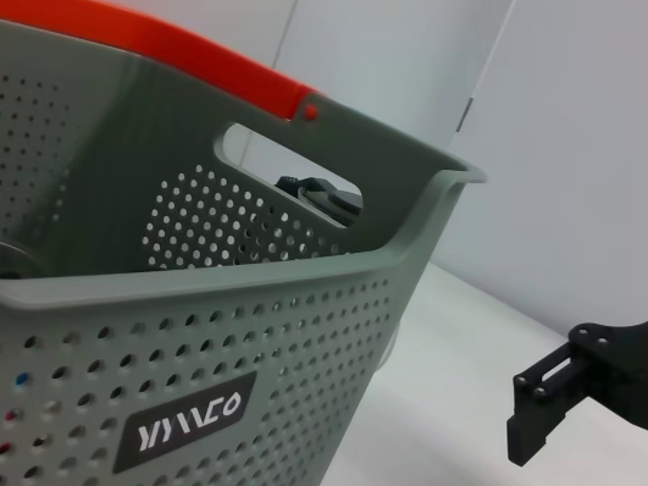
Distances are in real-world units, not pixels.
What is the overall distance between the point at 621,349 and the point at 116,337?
0.258 metres

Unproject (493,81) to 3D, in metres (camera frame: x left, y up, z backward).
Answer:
(-0.198, 0.190, -0.880)

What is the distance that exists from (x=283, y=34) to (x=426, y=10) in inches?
8.17

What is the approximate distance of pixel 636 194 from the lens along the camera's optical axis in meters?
0.831

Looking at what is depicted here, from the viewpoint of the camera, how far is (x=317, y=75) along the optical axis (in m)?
0.640

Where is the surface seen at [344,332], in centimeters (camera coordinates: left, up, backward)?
(-0.9, -3.7, -31.0)

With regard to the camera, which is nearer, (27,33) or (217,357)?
(217,357)

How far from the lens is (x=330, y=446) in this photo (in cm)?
36.6

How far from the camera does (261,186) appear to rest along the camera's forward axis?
0.451m

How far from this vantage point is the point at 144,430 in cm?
22.1

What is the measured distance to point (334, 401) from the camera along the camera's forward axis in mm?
339

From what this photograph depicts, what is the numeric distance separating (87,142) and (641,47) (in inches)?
24.08

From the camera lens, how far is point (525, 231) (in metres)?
0.888

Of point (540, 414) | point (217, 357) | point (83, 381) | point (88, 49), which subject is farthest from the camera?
point (88, 49)

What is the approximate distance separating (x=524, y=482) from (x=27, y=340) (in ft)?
1.337

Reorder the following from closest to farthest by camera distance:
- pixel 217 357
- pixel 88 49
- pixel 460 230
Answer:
1. pixel 217 357
2. pixel 88 49
3. pixel 460 230

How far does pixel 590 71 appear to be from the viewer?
0.832 metres

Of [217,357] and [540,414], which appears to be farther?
[540,414]

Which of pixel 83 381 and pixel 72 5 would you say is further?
pixel 72 5

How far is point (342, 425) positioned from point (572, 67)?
0.614 meters

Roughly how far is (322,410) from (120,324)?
6.27 inches

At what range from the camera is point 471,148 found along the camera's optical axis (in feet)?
2.959

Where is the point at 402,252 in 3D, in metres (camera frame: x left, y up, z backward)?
(-0.032, -0.004, -0.302)
